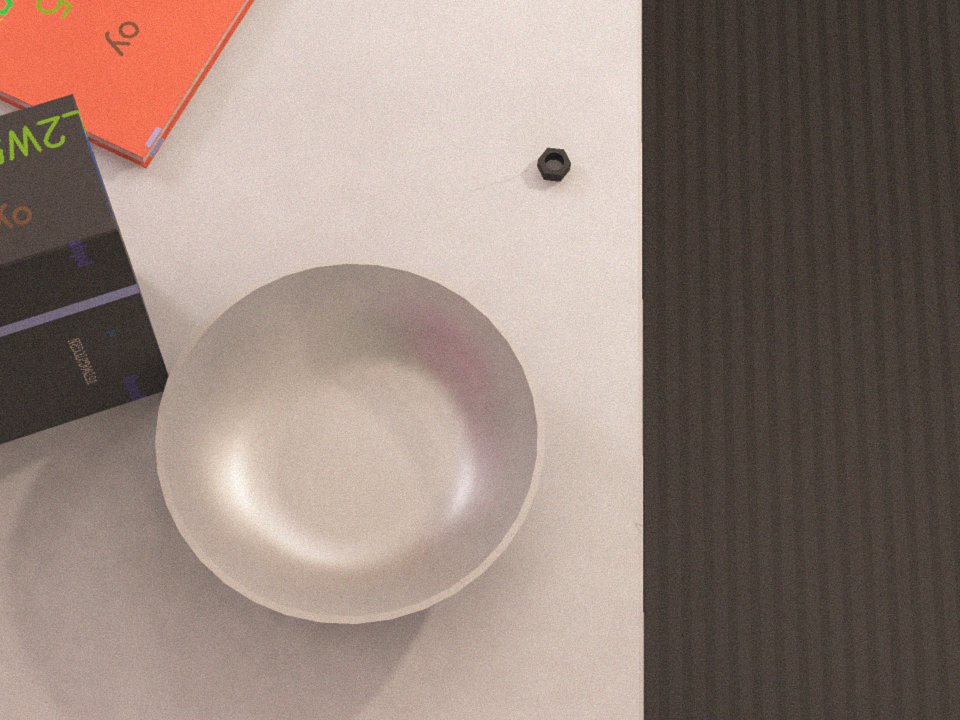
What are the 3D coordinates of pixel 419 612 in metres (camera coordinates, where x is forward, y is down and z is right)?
(0.788, 0.102, -0.024)

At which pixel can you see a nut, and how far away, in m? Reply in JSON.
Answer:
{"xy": [557, 156], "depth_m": 0.863}

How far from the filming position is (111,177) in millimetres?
858

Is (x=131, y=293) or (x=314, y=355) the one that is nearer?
(x=131, y=293)

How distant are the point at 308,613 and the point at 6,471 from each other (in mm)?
152

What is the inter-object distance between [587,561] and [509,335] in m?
0.097

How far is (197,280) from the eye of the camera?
0.841 m

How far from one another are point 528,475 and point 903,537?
0.774 metres

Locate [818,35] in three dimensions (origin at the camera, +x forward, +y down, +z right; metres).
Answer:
(1.644, -0.272, 0.284)

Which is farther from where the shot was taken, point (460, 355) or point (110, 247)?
point (460, 355)

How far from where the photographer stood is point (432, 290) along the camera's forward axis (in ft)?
2.636

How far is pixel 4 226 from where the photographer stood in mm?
680

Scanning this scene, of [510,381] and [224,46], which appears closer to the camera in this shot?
[510,381]

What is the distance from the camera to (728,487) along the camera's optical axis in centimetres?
149.3

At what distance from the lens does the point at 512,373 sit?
0.793m

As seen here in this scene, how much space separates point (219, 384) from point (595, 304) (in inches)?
6.47

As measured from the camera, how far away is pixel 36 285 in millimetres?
696

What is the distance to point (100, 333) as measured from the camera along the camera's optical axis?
749mm
